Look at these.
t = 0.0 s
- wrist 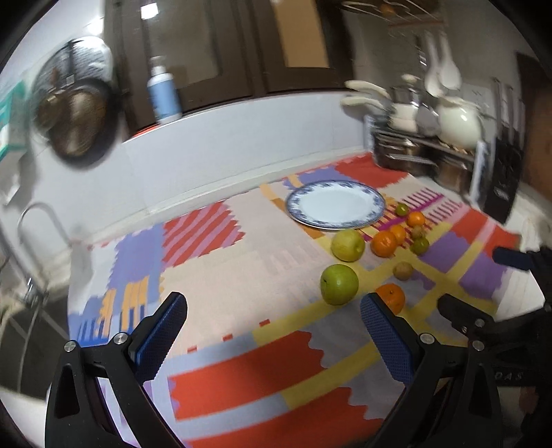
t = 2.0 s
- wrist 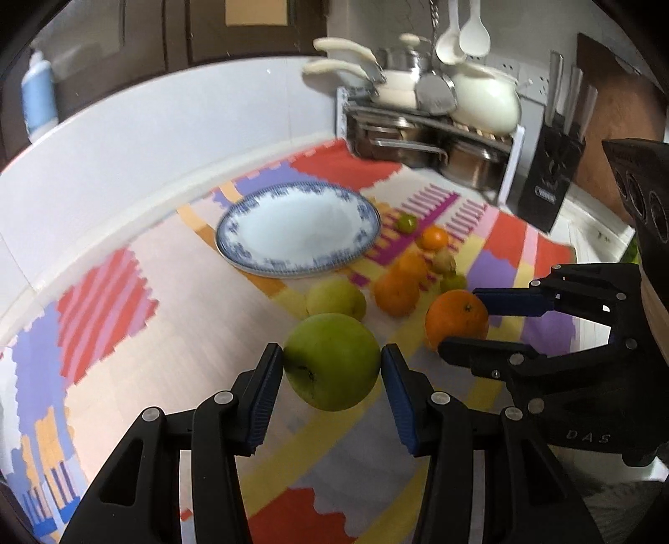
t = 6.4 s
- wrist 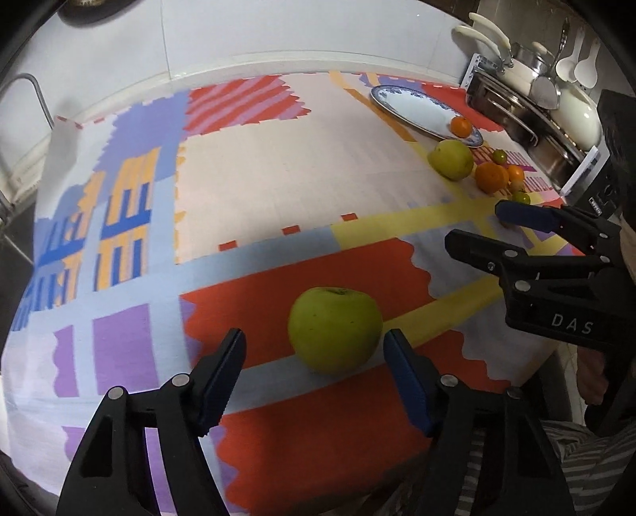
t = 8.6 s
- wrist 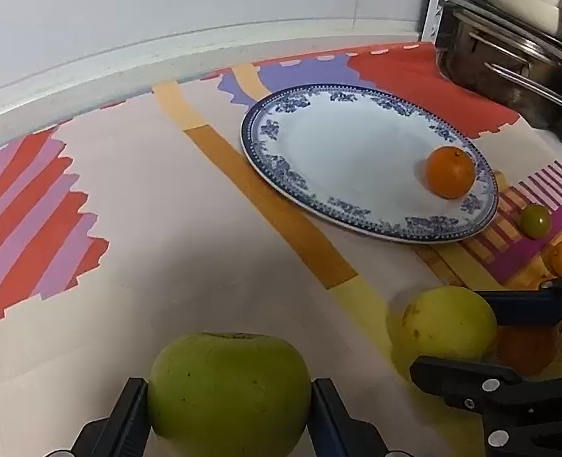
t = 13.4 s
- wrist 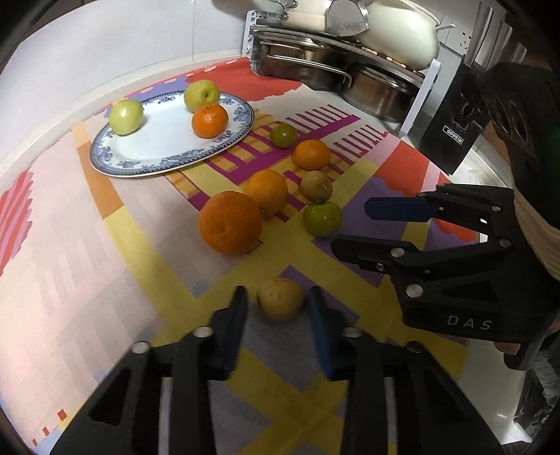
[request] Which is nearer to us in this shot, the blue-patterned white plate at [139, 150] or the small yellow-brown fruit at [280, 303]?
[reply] small yellow-brown fruit
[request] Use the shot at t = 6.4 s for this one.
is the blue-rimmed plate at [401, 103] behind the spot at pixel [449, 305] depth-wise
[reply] Yes.
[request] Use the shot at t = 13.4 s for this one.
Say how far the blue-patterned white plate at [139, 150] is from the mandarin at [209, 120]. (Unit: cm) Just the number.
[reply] 8.8
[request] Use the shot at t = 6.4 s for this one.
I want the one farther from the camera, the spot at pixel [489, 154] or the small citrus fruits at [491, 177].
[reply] spot at pixel [489, 154]
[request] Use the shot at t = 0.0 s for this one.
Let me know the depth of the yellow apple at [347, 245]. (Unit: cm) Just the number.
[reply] 28.8
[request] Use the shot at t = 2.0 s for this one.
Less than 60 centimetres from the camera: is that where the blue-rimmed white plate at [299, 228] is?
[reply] Yes.
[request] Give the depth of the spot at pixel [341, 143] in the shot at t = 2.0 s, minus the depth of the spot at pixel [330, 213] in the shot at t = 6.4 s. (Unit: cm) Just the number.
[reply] 33.1
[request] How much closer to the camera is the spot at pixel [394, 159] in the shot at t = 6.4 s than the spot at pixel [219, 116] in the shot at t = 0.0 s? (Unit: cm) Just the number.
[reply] 20.1
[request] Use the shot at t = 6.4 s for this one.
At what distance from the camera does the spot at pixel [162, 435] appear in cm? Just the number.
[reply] 4.7
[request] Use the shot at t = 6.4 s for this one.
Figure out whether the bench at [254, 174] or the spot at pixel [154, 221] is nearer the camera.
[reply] spot at pixel [154, 221]
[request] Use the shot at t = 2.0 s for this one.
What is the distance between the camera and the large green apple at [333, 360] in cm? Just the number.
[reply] 10.6
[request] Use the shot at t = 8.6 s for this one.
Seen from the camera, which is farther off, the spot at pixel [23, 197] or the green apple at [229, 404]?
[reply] spot at pixel [23, 197]
